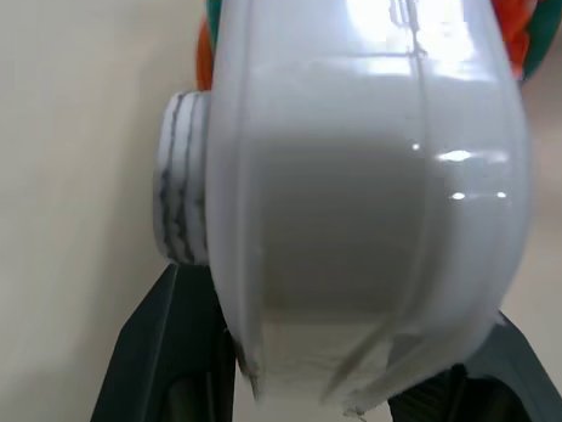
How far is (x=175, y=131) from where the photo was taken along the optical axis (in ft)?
0.200

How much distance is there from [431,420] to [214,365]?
1.23 inches

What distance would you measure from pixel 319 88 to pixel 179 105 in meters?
0.019

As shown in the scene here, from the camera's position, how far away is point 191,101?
0.063 metres

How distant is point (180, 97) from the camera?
0.210ft

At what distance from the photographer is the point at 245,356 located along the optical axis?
67 millimetres

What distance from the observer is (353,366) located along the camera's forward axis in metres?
0.066

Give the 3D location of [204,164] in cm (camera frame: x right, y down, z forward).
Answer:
(-1.0, -0.6, 6.0)

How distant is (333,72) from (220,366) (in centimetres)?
4.2

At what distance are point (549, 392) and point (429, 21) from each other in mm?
50

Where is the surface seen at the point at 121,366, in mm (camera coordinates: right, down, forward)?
(-20, 20, 61)

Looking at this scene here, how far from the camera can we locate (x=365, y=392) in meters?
0.070

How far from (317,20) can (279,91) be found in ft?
0.036

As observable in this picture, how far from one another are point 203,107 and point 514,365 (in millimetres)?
53

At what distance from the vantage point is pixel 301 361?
66 mm

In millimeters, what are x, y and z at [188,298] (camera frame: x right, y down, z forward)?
(-13, 13, 69)

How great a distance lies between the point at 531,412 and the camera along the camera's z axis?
0.060 m

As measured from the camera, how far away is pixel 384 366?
0.065m
